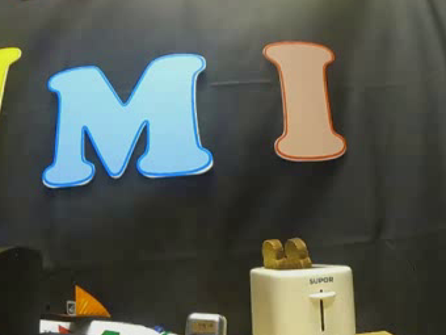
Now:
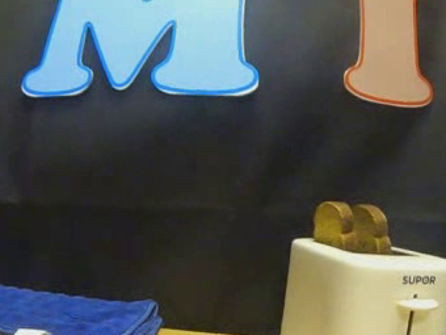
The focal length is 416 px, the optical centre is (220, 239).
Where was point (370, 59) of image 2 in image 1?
[293, 129]
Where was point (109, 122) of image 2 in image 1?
[111, 202]
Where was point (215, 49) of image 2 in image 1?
[180, 139]
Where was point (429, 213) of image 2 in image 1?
[356, 236]
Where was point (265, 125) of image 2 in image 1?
[223, 188]
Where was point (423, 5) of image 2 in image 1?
[331, 73]
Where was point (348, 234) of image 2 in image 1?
[281, 259]
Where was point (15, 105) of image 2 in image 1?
[39, 193]
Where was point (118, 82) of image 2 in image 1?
[114, 172]
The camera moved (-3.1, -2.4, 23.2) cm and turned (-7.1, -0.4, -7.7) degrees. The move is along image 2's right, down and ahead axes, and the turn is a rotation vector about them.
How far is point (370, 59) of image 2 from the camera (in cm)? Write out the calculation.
Same point in image 1: (293, 129)
Lens distortion: too large to triangulate
Depth ≈ 55.3 cm
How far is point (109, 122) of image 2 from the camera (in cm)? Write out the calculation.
Same point in image 1: (111, 202)
Lens distortion: too large to triangulate
Depth ≈ 56.9 cm
